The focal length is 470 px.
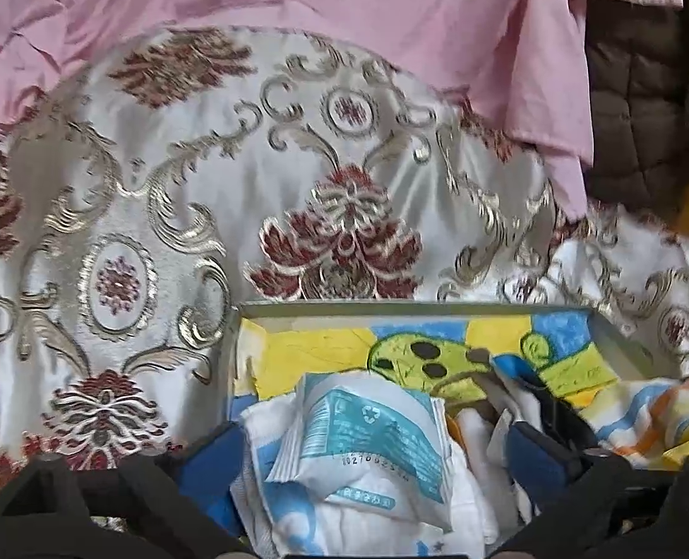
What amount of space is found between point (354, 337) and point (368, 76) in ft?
1.056

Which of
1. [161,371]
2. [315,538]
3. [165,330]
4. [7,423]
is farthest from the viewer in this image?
[165,330]

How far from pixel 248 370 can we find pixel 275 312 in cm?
6.1

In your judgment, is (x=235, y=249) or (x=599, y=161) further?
(x=599, y=161)

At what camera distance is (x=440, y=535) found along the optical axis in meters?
0.191

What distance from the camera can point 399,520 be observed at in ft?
0.630

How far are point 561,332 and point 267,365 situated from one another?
0.917ft

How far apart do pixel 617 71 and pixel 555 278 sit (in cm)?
39.6

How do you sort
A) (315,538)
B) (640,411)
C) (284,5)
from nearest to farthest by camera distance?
(315,538) → (640,411) → (284,5)

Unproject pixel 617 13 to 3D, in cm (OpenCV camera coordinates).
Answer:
(39.8, -41.3, 54.1)

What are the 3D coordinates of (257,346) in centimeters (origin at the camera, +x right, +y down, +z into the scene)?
(-6.9, 5.2, 36.7)

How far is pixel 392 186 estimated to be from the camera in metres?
0.450

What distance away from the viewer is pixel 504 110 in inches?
25.32

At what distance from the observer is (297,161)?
0.438 meters

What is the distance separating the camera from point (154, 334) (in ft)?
1.113

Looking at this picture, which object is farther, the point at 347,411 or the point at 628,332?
the point at 628,332

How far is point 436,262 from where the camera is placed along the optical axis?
46.0 cm

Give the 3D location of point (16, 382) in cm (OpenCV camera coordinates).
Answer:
(-22.3, 6.4, 25.8)

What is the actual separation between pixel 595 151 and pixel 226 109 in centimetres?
51.2

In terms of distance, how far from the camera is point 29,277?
0.318 meters

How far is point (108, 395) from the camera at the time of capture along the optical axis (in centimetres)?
27.3

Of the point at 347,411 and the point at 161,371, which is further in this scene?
the point at 161,371

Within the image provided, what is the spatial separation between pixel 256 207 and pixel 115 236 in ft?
0.415
